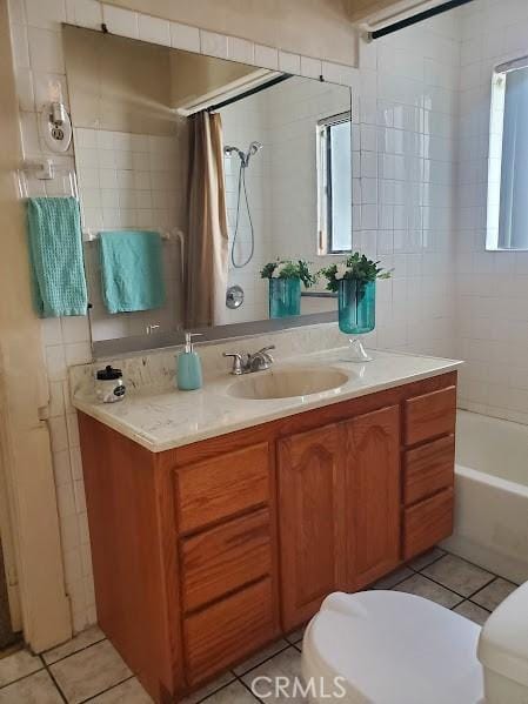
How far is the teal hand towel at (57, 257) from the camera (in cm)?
164.8
